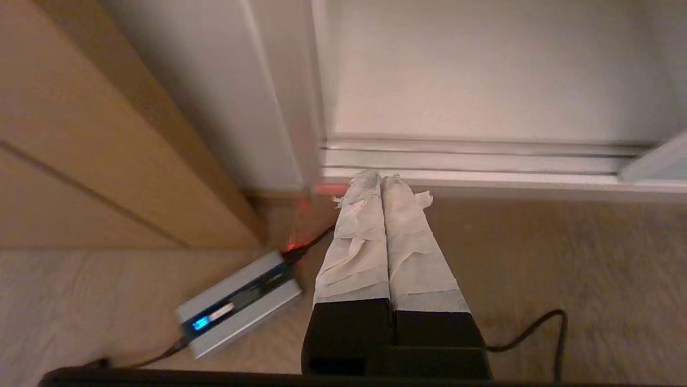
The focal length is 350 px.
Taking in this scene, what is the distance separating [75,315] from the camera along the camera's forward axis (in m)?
0.660

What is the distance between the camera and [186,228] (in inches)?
23.54

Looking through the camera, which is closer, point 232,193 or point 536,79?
point 232,193

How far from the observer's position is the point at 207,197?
477 millimetres

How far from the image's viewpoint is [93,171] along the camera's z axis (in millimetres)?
407

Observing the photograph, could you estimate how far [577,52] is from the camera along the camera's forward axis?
33.05 inches

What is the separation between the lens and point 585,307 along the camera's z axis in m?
0.685

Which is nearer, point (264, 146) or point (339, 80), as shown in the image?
point (264, 146)

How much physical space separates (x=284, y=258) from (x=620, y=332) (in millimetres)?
666

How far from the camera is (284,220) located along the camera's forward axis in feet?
2.445

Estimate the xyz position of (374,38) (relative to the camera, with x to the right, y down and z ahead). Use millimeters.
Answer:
(71, -389, 851)

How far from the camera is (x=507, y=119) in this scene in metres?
0.783

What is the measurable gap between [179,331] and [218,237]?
19.0 centimetres

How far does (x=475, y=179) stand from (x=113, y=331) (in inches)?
30.33

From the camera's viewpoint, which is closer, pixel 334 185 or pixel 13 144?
pixel 13 144

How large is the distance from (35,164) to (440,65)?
77.4cm

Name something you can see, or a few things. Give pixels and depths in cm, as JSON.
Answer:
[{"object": "blue light", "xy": [201, 323], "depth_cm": 61.1}, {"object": "wood-grain floor", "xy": [564, 257], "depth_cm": 72.3}]

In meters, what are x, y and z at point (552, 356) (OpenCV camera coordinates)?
(0.389, 0.298, 0.650)
